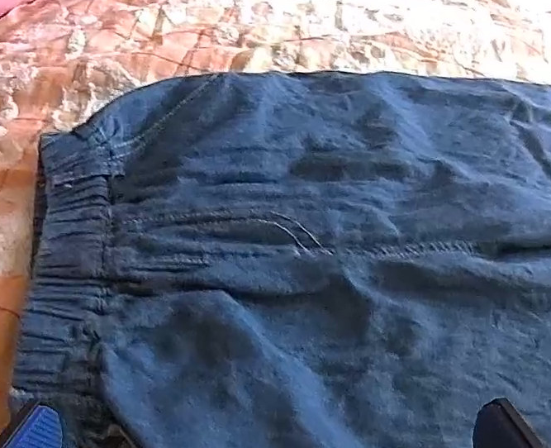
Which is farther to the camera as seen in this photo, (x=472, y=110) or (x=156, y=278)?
(x=472, y=110)

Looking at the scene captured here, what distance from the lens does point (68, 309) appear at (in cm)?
19.7

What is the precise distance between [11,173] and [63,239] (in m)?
0.095

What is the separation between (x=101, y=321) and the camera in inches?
7.64

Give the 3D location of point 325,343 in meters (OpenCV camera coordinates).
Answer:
(0.021, 0.050, 0.210)

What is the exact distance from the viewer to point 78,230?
23.2cm

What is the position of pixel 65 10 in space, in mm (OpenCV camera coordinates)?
(-215, -227, 466)

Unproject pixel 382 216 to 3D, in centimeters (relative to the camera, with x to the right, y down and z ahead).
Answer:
(5.5, -0.4, 25.9)

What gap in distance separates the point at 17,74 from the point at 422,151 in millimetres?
289

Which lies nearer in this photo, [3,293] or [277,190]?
[3,293]

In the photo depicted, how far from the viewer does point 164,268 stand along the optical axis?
0.217 meters

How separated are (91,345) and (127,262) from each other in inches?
1.69

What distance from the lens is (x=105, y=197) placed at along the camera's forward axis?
25.3 cm

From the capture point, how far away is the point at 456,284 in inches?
9.11

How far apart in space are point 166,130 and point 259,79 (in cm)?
7.7

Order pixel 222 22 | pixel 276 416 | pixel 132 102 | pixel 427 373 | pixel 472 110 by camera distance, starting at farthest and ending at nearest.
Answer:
pixel 222 22 → pixel 472 110 → pixel 132 102 → pixel 427 373 → pixel 276 416

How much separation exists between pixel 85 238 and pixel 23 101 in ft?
0.558

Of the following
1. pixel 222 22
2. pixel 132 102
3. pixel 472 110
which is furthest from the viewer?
pixel 222 22

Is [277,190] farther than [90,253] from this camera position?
Yes

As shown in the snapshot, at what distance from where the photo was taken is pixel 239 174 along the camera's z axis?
0.269 m

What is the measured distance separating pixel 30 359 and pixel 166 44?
294 mm

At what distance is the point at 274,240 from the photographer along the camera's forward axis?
239 mm

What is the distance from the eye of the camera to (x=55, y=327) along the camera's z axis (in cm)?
18.9
